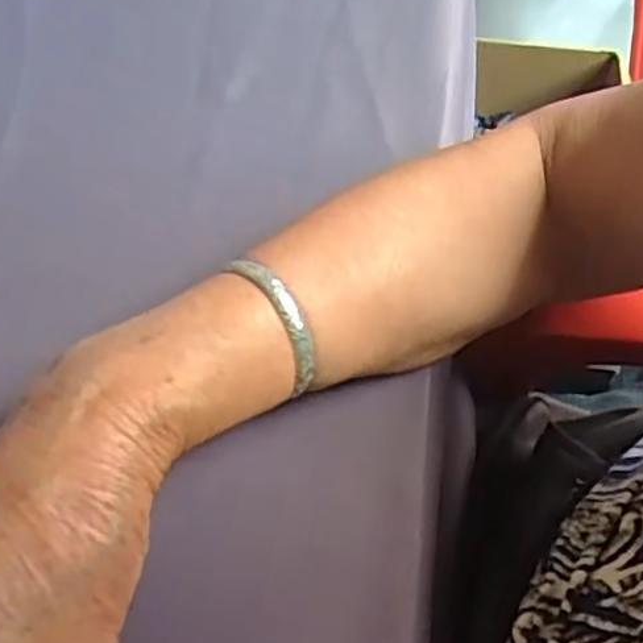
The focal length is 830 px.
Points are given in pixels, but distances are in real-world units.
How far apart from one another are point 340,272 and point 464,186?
0.207 feet

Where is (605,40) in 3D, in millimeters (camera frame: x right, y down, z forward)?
(505, -500, 1402)

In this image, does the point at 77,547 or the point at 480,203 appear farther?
the point at 480,203

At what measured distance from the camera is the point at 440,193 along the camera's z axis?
31.8 centimetres

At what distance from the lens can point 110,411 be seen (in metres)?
0.257

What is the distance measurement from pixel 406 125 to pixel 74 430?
0.255 metres

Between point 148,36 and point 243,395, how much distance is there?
0.260 metres

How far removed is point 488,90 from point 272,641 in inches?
32.31

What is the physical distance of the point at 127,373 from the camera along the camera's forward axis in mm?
265

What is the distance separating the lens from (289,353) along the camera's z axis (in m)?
0.288

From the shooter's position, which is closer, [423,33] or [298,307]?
[298,307]

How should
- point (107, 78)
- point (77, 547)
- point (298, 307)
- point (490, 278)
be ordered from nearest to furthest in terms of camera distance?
point (77, 547), point (298, 307), point (490, 278), point (107, 78)

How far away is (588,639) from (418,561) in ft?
0.212

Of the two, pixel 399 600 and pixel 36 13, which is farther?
pixel 36 13

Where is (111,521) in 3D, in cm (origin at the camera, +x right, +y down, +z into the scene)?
(-5.9, 5.6, 24.9)

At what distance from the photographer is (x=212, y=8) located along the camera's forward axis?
0.470m

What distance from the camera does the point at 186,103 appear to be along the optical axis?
0.438 meters

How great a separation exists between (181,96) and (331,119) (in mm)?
82

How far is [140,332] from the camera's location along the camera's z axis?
0.900 feet

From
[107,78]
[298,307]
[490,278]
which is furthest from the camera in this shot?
[107,78]

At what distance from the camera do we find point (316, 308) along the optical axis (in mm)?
293

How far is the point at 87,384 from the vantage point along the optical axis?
26.3 centimetres

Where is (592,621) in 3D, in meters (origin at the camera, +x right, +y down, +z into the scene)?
(0.097, 0.106, 0.299)
